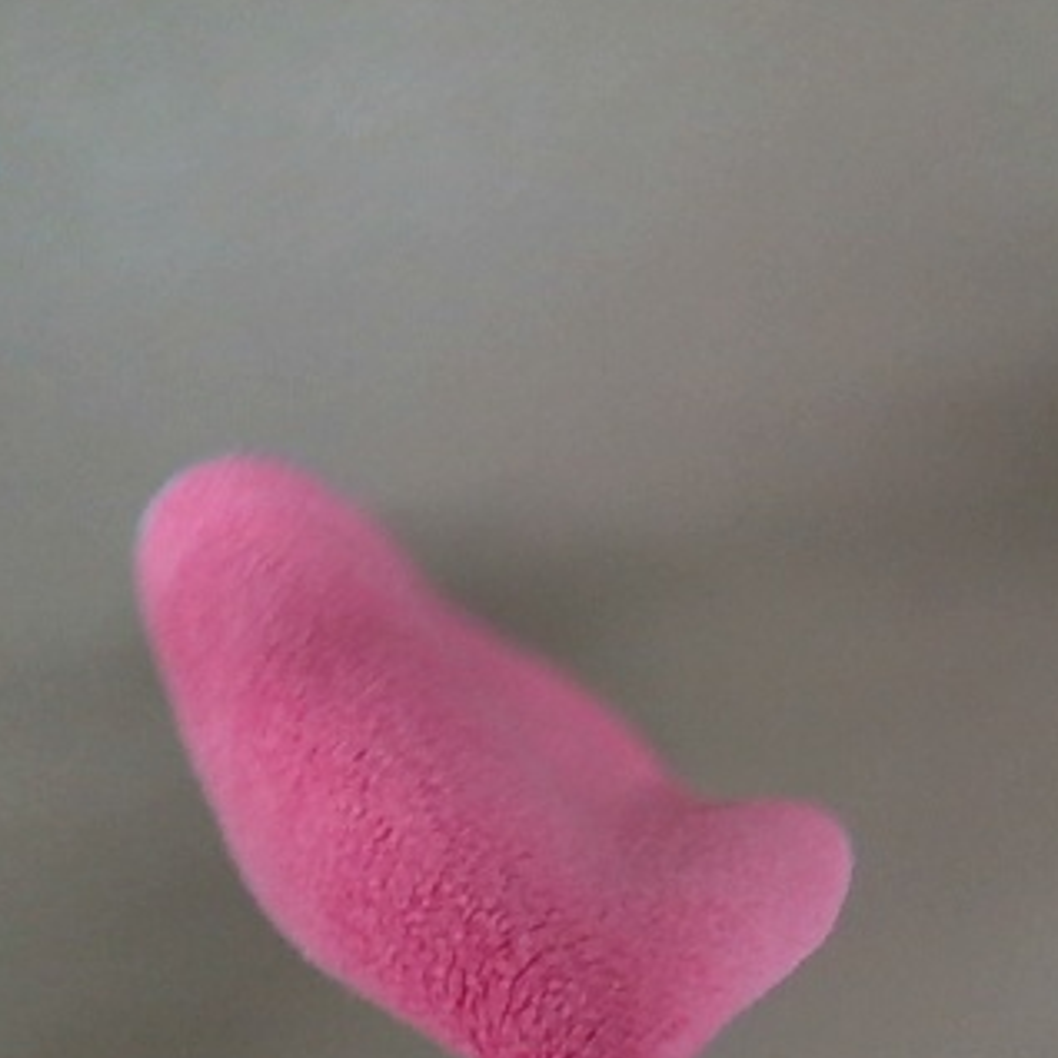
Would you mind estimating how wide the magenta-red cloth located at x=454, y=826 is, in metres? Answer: Around 0.046 m.
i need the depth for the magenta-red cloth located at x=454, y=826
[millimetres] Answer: Around 150 mm.
